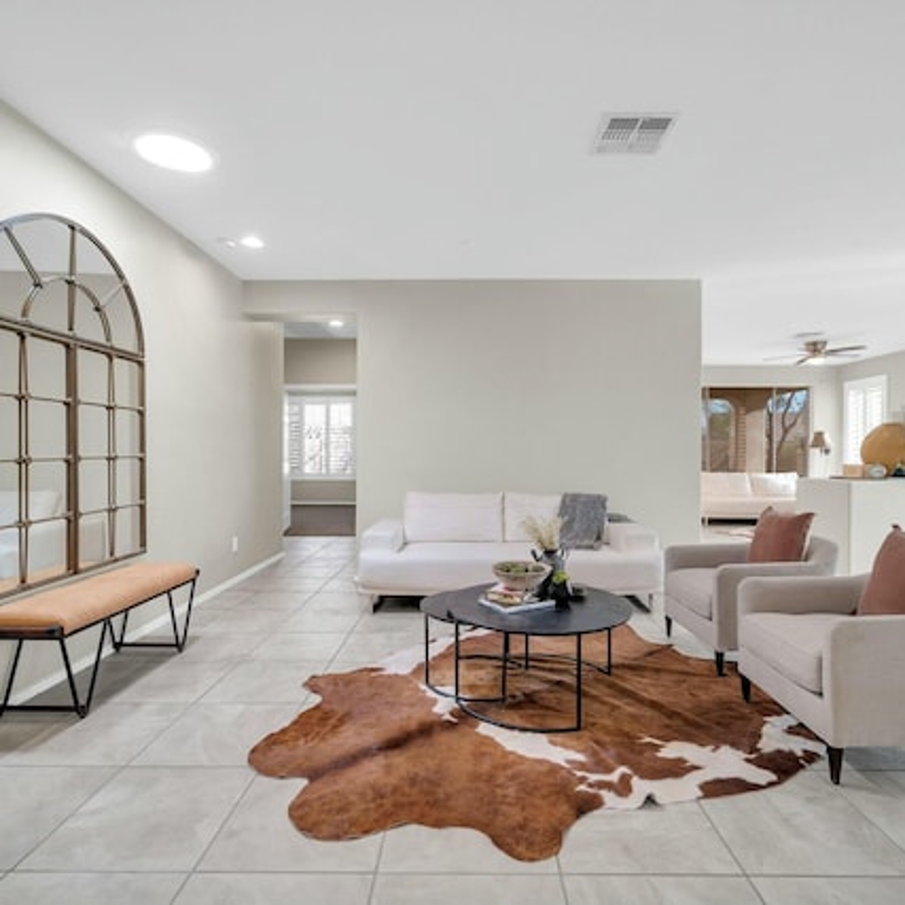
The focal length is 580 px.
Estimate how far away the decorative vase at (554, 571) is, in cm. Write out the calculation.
Edges: (548, 549), (553, 599)
Real span ≈ 26.7 cm
Span in pixels = √((553 − 548)² + (599 − 549)²) = 50 px
Distance from the camera = focal length × real span ÷ span in pixels = 580 × 26.7 ÷ 50 = 309.7 cm
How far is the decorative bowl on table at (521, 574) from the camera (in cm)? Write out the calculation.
Edges: (492, 571), (548, 573)
Real span ≈ 28.3 cm
Span in pixels = √((548 − 492)² + (573 − 571)²) = 56 px
Distance from the camera = focal length × real span ÷ span in pixels = 580 × 28.3 ÷ 56 = 293.1 cm
